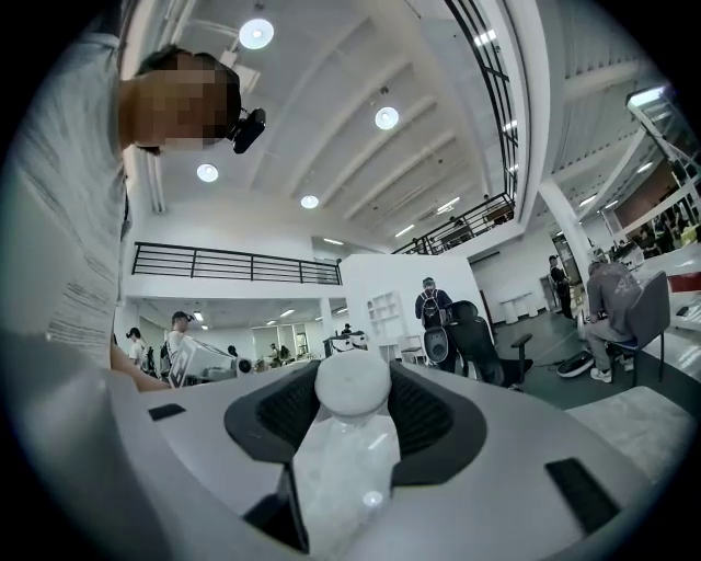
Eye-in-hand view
[request] Compared with the spot at (227, 267), is the spot at (252, 204) farther from the camera? Answer yes or no.
[reply] yes
[request] In this image, is the spot at (302, 263) over 3.3 m away from the camera? Answer yes or no.
[reply] yes
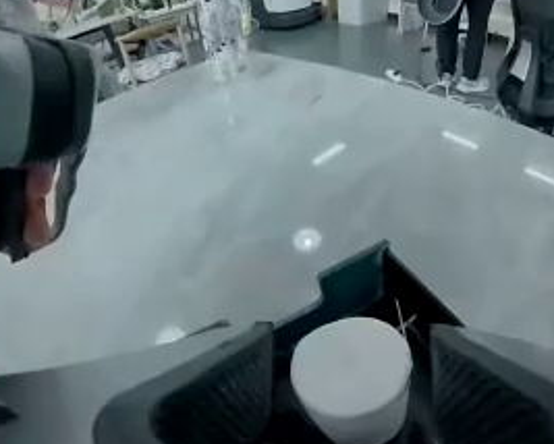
[request] Compared with the spot at (515, 79), is the spot at (438, 156) farther from the camera? Answer yes or no.
[reply] no
[request] In this image, is the spot at (200, 9) over 0.18 m away from the camera? Answer yes or no.
[reply] yes
